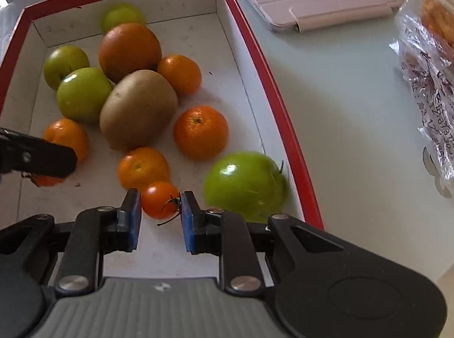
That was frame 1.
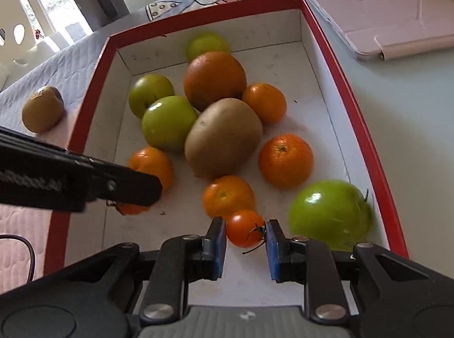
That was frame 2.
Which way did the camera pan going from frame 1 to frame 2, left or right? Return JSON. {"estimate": "left"}
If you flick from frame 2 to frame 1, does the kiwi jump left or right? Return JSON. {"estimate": "left"}
